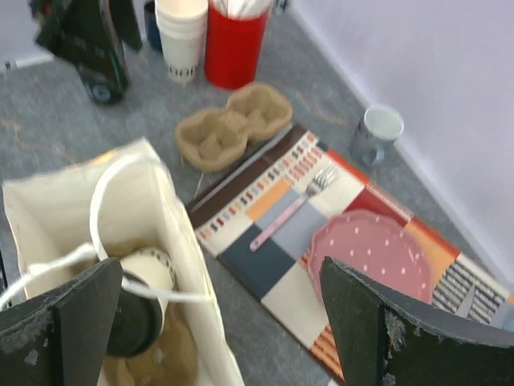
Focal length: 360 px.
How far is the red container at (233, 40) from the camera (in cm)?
65.9
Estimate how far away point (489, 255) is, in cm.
59.9
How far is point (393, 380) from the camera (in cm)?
8.8
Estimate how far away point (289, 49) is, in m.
0.778
